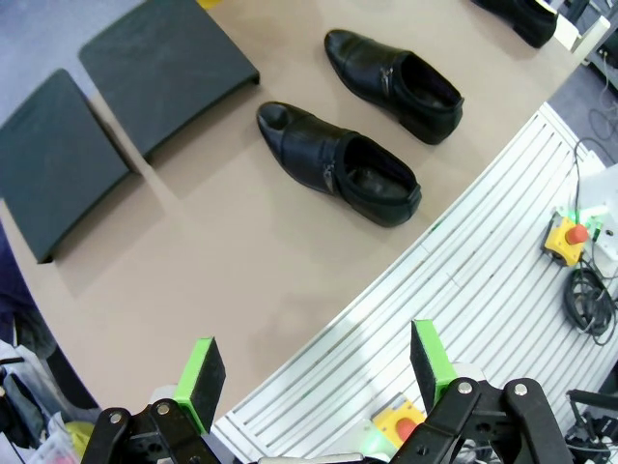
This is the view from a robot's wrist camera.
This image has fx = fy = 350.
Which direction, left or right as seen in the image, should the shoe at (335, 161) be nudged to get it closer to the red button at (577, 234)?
right
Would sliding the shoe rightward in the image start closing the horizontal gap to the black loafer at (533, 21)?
yes
